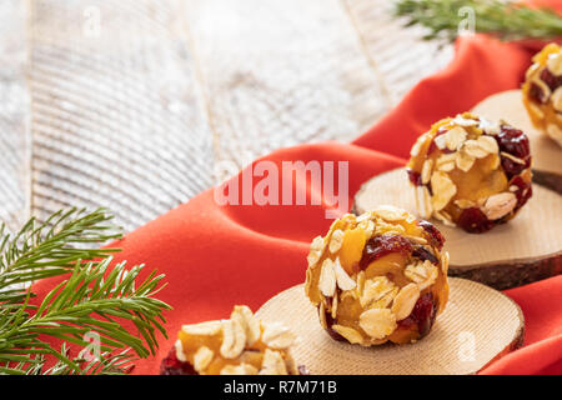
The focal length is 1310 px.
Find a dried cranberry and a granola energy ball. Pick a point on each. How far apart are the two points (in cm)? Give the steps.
Dried cranberry: at (384, 248), depth ≈ 35.8 cm
Granola energy ball: at (379, 278), depth ≈ 35.7 cm
Difference in the image plane ≈ 0.8 cm
Depth difference = 35.8 - 35.7 = 0.1 cm
Total distance = sqrt(difference in the image plane^2 + depth difference^2) = sqrt(0.8^2 + 0.1^2) = 0.8 cm
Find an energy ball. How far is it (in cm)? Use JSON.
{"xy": [232, 348], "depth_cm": 32.1}
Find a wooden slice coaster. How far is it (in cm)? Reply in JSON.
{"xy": [436, 353], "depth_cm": 36.0}
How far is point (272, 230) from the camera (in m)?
0.44
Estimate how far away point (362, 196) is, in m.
0.45
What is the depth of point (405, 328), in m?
0.36
